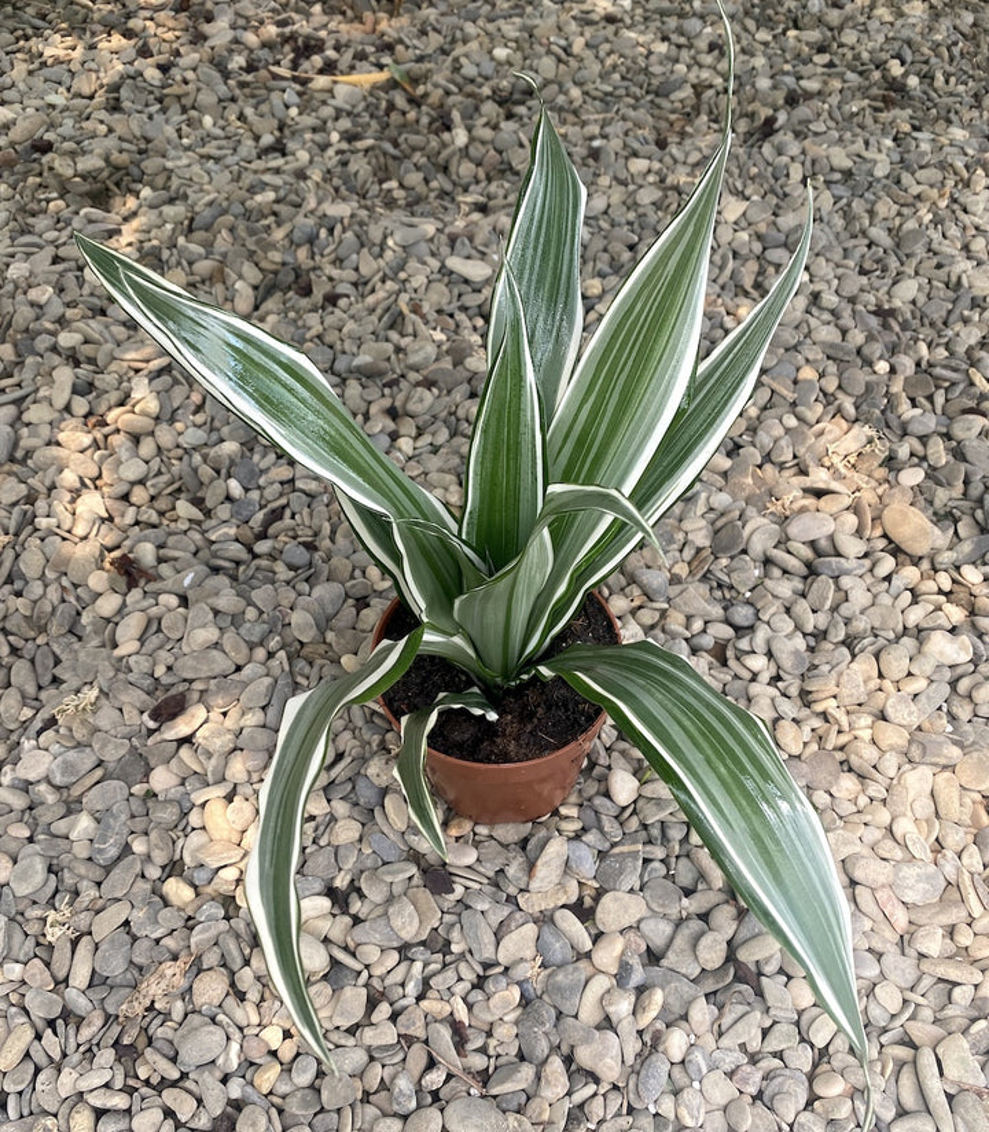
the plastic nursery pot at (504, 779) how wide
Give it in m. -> It measures about 0.112m.
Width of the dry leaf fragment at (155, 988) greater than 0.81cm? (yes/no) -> Yes
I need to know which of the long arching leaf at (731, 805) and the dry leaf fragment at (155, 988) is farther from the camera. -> The dry leaf fragment is further away.
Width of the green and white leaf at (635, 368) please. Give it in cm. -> It's about 4.7cm across.
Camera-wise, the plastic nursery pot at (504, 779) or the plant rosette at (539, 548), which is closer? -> The plant rosette.
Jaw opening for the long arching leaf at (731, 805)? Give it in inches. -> roughly 1.8in
